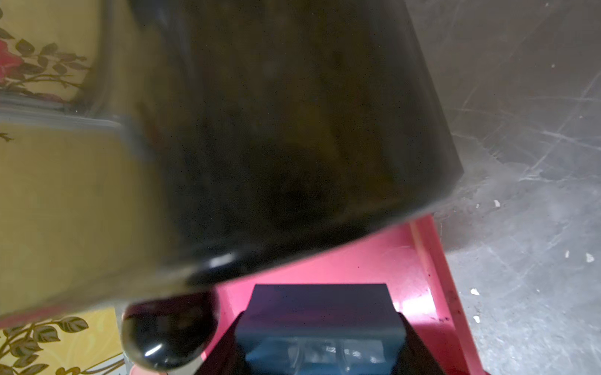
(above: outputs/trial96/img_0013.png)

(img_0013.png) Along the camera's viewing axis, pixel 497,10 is 15 cm out.
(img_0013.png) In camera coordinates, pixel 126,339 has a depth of 9 cm.
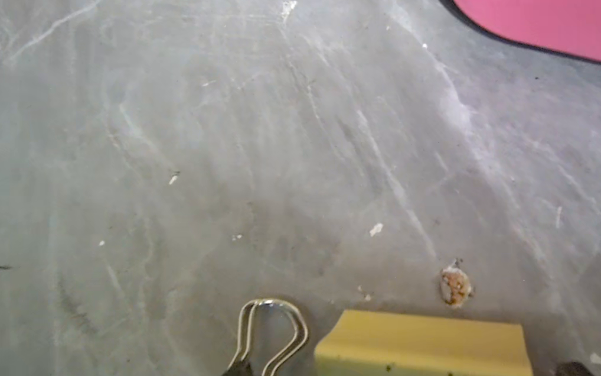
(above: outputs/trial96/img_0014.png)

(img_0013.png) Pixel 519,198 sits 15 cm from the camera.
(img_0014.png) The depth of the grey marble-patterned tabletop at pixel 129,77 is 17 cm.
